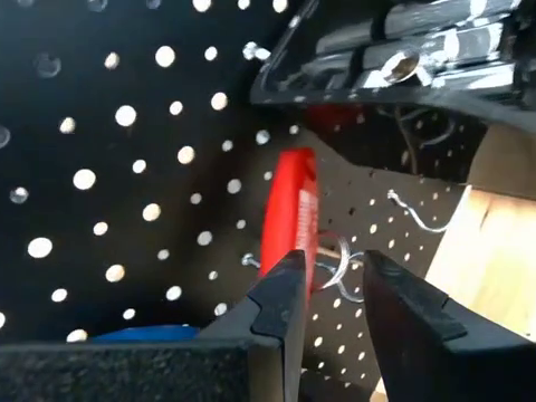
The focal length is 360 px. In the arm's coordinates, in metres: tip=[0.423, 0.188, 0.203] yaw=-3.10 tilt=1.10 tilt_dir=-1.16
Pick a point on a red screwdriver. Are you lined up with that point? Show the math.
Red screwdriver: pixel (288, 212)
Where the gripper would land if it went straight down: (499, 376)
Offset right in the image ≈ -0.017 m
Offset up in the image ≈ 0.023 m
Image right, in the arm's axes = (cos(yaw), sin(yaw)) = (cos(-3.10), sin(-3.10)) = (-0.999, -0.042)
Image up, in the arm's axes = (-sin(yaw), cos(yaw)) = (0.042, -0.999)
Move = offset right × image right + offset up × image up = -0.017 × (-0.999, -0.042) + 0.023 × (0.042, -0.999) = (0.018, -0.022) m
Goal = tip + move = (0.423, 0.188) + (0.018, -0.022) = (0.441, 0.166) m
Distance to move = √(0.018² + (-0.022)²) = 0.028 m
Lined up (within 0.02 m)? 0.028 ≥ 0.02, so no
